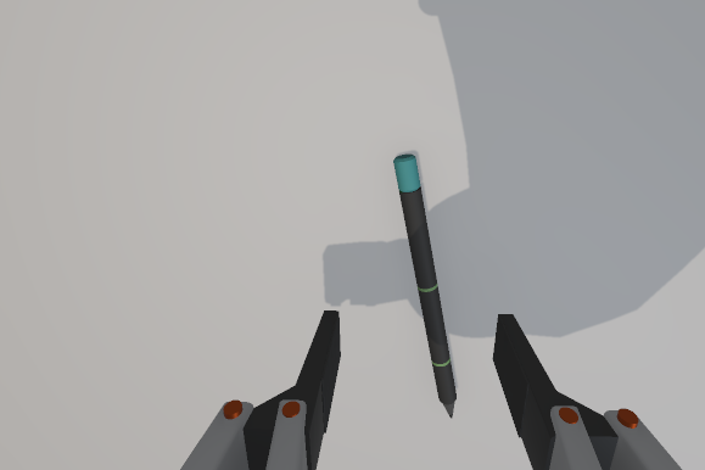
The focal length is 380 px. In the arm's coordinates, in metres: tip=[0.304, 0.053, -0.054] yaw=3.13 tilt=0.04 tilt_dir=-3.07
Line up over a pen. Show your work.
Pen: at (425, 277)
Going straight down, the gripper lands at: (410, 289)
Gap right in the picture ≈ 0.006 m
Gap up in the picture ≈ 0.012 m
Picture right, in the arm's axes = (cos(yaw), sin(yaw)) = (cos(3.13), sin(3.13)) = (-1.000, 0.012)
Picture up, in the arm's axes = (-sin(yaw), cos(yaw)) = (-0.012, -1.000)
Move = gap right × picture right + gap up × picture up = 0.006 × (-1.000, 0.012) + 0.012 × (-0.012, -1.000) = (-0.006, -0.012) m
Goal = tip + move = (0.304, 0.053) + (-0.006, -0.012) = (0.298, 0.041) m
Distance to move = √((-0.006)² + (-0.012)²) = 0.013 m
Already lined up (within 0.02 m)? 0.013 < 0.02, so yes
